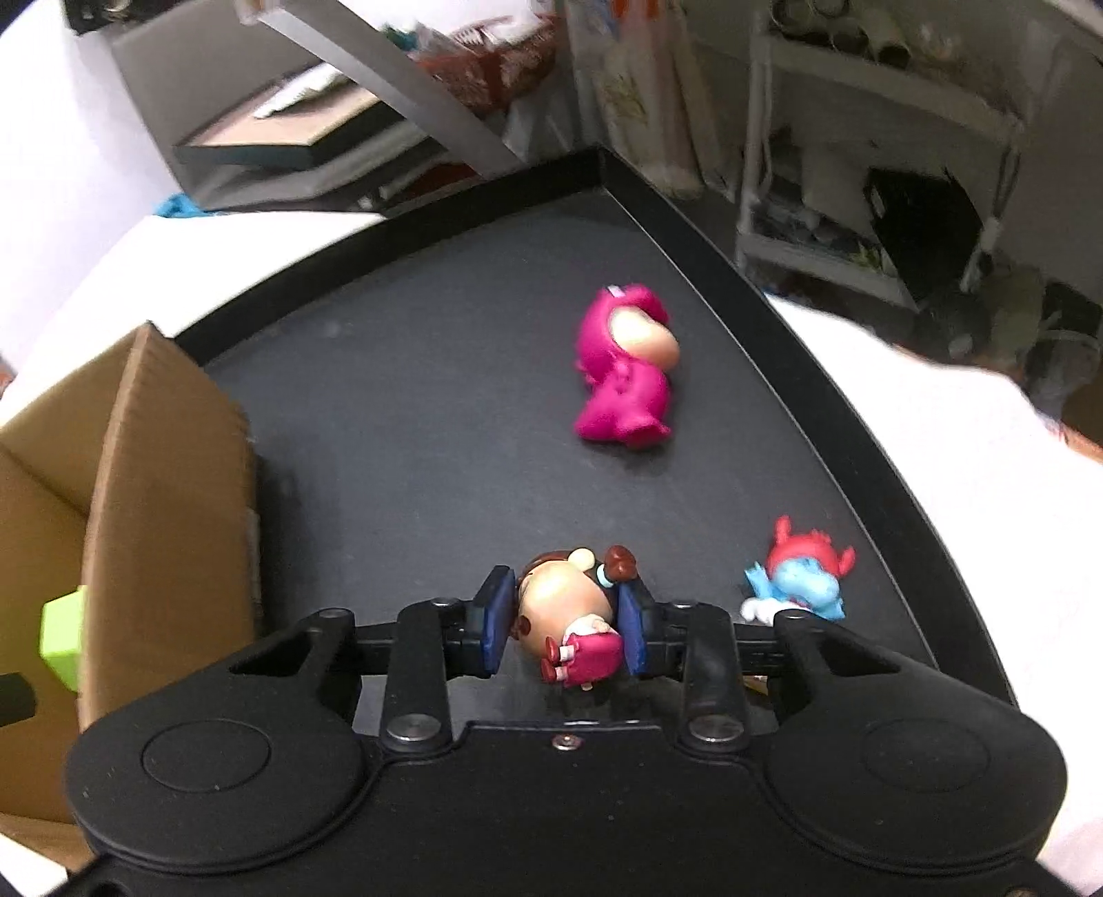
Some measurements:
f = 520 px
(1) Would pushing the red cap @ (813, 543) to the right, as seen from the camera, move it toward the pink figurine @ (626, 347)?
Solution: no
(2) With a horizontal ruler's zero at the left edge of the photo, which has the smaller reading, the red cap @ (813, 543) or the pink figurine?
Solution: the pink figurine
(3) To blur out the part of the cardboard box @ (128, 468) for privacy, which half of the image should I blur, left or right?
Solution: left
